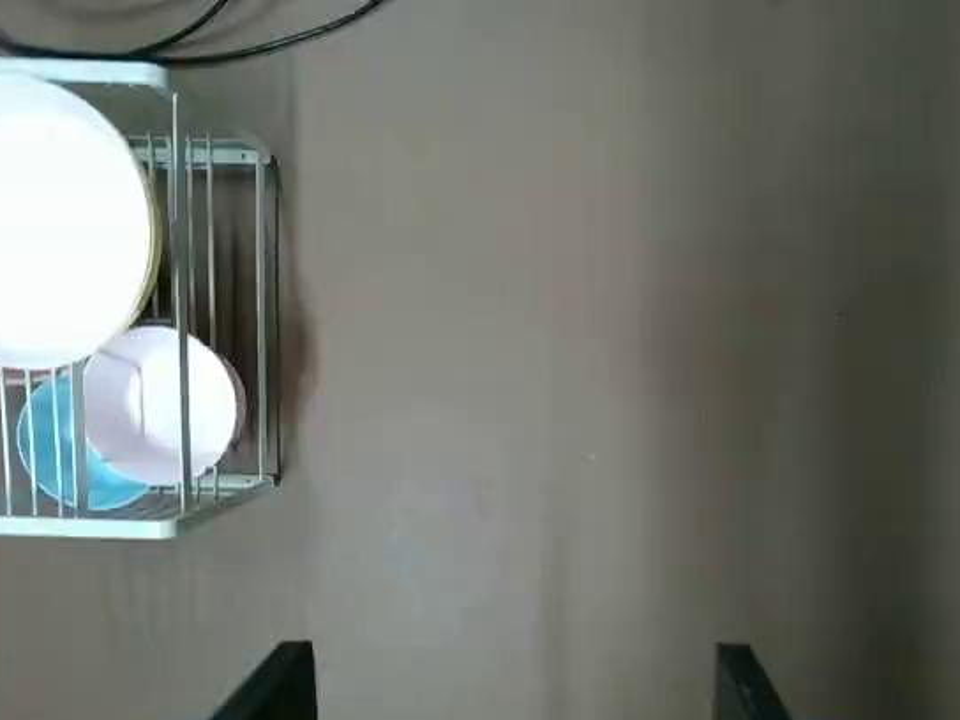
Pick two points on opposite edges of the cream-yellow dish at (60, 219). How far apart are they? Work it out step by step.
True size ≈ 17.0 cm
Opposite edges: (74, 94), (74, 362)
Size in pixels = 362 - 94 = 268 px
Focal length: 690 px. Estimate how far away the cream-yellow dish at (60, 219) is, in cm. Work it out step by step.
Distance from the camera = focal length · true size / size in pixels = 690 · 17.0 / 268 = 43.8 cm
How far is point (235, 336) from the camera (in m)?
0.62
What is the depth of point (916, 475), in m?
0.64
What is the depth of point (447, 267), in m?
0.62
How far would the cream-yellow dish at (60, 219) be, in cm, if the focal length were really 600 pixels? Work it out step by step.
Distance from the camera = focal length · true size / size in pixels = 600 · 17.0 / 268 = 38.1 cm
